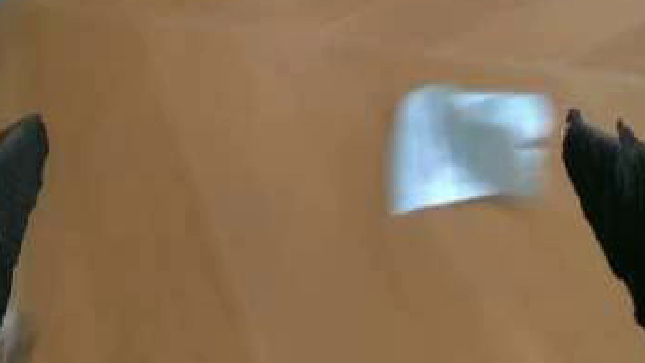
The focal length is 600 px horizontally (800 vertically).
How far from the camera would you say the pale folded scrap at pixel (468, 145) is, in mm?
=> Its depth is about 410 mm.
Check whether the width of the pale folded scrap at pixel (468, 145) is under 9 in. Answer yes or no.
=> Yes
